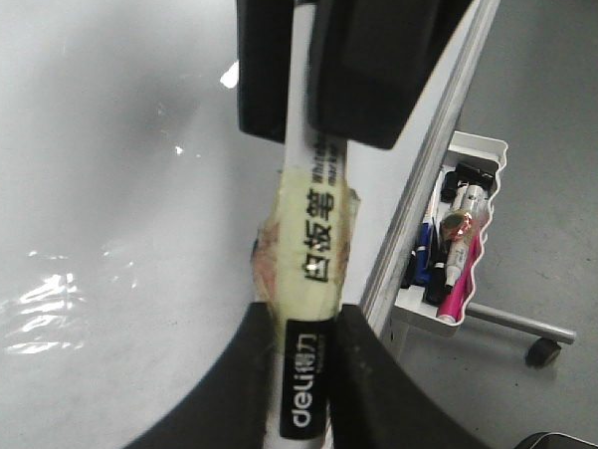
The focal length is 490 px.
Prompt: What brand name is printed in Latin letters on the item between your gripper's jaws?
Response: deli

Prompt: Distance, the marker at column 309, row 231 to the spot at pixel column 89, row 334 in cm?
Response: Approximately 11.0 centimetres.

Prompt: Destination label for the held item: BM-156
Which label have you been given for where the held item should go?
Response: The held item should go to the place labelled BM-156.

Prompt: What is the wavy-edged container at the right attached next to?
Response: The metal edge of the whiteboard

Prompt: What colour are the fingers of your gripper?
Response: Black

